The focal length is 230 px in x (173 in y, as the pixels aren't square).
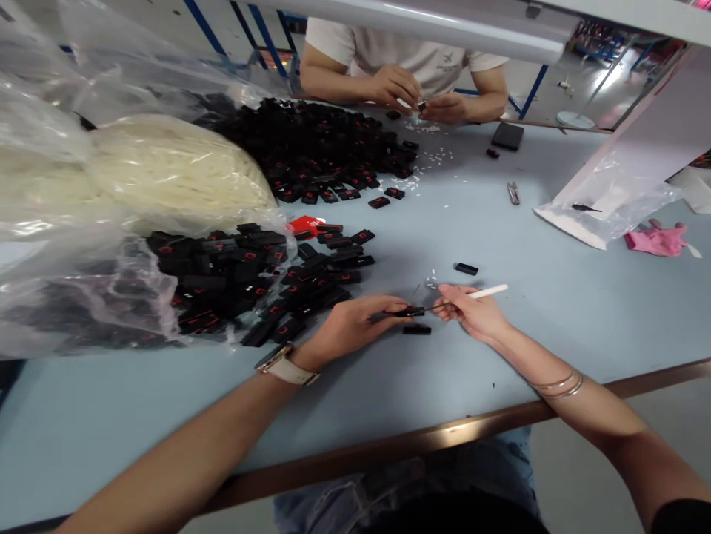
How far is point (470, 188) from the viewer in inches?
18.74

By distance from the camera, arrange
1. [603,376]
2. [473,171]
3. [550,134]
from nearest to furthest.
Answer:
[603,376] < [473,171] < [550,134]

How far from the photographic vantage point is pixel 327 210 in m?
0.496

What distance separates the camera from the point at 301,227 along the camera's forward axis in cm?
46.8

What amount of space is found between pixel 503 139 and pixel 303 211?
0.590m

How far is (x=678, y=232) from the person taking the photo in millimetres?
267

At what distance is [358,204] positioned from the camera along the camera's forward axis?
49.0cm

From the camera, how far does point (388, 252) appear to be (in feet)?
1.370

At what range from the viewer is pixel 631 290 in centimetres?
27.2

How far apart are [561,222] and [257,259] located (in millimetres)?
546

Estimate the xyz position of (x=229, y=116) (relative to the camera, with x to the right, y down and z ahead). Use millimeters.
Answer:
(-219, -385, 597)

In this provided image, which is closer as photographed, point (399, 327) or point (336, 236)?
point (399, 327)

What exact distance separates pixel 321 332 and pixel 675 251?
71.1 centimetres

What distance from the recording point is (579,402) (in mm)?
195

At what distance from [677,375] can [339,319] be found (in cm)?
55.1

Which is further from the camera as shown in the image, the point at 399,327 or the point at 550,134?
the point at 550,134

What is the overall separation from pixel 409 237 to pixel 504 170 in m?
0.372

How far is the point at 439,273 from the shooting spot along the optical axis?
37.5cm

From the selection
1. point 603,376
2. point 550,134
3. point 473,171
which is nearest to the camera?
point 603,376

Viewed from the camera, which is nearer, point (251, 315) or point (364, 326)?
point (364, 326)

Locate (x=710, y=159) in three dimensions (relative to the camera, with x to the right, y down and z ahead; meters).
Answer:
(1.103, -0.479, 0.357)

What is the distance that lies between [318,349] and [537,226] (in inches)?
18.37

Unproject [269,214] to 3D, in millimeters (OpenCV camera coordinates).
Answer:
(-116, -105, 444)
